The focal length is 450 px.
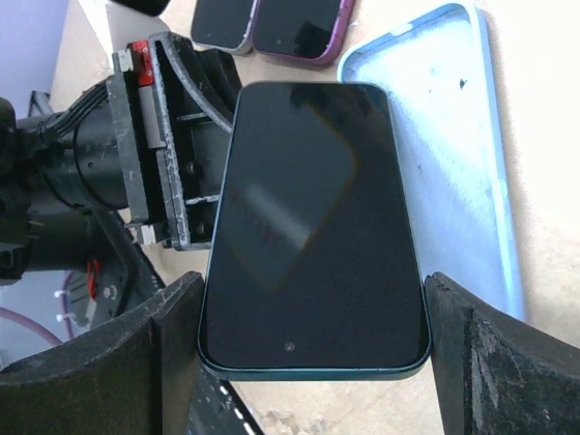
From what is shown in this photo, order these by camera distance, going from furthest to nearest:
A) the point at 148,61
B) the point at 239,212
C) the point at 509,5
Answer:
the point at 148,61 → the point at 509,5 → the point at 239,212

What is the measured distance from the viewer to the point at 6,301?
0.717 metres

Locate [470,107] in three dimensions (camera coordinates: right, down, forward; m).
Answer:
(0.079, -0.048, 0.192)

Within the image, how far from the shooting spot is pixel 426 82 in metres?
0.208

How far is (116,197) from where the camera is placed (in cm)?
24.4

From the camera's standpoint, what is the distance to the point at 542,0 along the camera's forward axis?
0.171 m

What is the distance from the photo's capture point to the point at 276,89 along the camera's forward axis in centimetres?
19.9

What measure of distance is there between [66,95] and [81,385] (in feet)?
1.907

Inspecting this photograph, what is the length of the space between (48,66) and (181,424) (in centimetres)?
64.5

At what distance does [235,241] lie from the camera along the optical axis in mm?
146

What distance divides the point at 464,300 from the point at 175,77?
0.166 meters

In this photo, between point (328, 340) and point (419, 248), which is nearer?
point (328, 340)

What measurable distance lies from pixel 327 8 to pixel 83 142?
14.4 cm

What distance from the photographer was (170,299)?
0.387 feet

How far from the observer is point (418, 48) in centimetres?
21.1

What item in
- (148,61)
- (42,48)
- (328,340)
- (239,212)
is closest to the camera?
(328,340)

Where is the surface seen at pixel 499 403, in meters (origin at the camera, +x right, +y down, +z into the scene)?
(0.040, 0.035, 0.081)

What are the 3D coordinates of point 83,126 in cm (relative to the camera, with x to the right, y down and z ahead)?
(-10.4, -4.6, 23.6)

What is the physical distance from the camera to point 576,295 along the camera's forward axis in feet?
0.519

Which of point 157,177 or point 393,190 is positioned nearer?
point 393,190

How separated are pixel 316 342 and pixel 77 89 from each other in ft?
1.720

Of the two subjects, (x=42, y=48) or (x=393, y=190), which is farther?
(x=42, y=48)

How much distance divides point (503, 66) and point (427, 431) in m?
0.165
